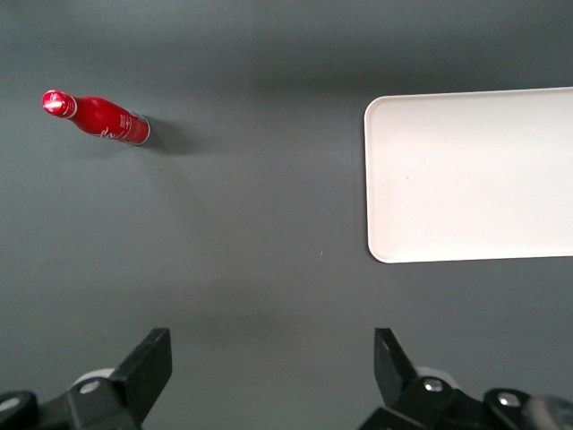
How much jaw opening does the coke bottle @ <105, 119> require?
around 5.2 centimetres
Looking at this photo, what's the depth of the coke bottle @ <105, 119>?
around 45.1 centimetres
